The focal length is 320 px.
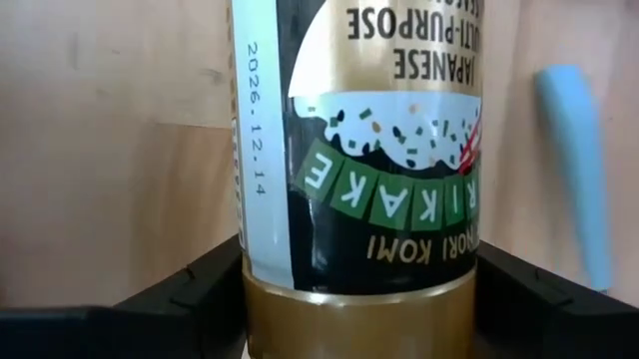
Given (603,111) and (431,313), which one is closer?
(431,313)

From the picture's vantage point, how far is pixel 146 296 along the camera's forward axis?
2.41 inches

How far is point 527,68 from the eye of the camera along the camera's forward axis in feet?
0.404

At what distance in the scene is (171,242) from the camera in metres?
0.104

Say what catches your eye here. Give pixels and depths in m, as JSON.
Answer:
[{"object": "furikake jar", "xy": [360, 171], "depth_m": 0.057}]

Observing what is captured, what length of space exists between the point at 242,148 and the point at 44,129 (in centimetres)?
6.9

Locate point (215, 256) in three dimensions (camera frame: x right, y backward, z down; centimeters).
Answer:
(-2.7, -8.1, 1.9)

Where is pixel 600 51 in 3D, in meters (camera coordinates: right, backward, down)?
(0.112, -0.129, -0.053)

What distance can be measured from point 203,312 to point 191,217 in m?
0.049

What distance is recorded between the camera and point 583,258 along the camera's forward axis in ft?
0.411

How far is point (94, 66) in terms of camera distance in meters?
0.093

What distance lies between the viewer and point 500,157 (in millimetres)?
126

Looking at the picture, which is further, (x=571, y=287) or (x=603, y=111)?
(x=603, y=111)

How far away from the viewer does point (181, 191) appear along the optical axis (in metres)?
0.103

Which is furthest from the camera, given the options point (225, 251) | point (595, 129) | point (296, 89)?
point (595, 129)

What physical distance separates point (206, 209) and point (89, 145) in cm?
3.9

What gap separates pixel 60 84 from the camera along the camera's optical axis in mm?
92
